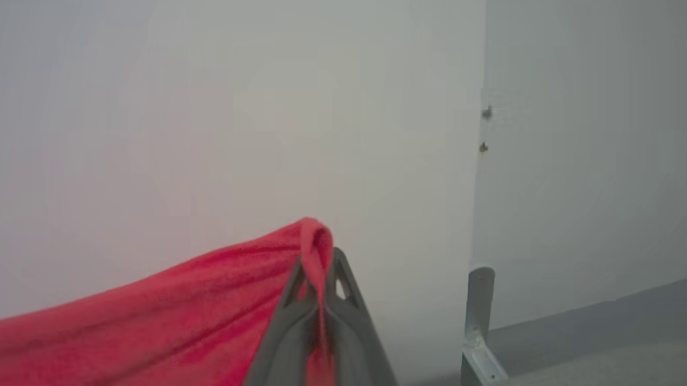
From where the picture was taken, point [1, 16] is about 230 millimeters away.
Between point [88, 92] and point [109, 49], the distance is 40 millimeters.
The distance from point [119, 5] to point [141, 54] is 40 millimeters.
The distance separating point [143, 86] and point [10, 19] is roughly 110 millimeters.
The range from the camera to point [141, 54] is 263 millimeters.
